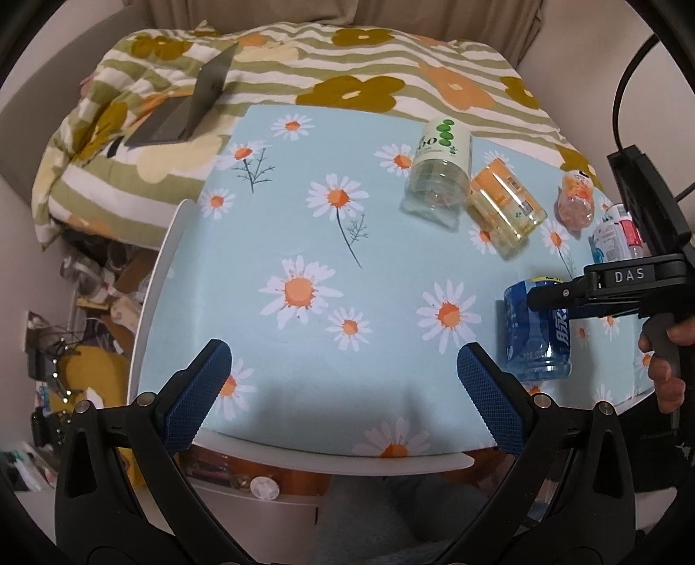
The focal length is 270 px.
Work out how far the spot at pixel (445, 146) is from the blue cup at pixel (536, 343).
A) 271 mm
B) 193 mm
B
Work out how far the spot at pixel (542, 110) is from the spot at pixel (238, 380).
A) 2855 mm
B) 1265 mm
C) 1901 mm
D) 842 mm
B
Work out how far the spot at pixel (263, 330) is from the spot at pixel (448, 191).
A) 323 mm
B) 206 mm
B
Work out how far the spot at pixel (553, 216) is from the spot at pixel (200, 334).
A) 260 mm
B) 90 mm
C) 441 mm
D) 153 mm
C
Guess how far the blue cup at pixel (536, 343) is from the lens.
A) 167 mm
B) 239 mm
A
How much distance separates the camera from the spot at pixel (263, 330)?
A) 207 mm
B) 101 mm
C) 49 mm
A
